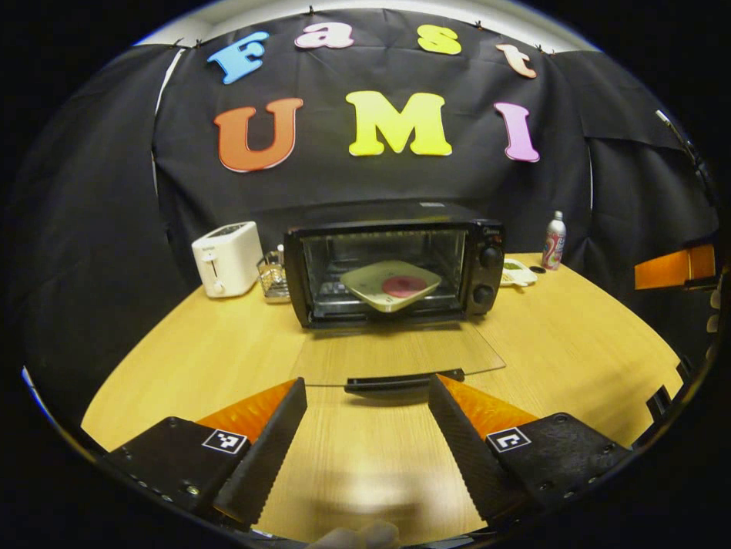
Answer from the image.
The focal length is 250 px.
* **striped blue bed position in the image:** Not in this picture.
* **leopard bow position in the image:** Leopard bow not found.
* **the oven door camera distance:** 314 millimeters.
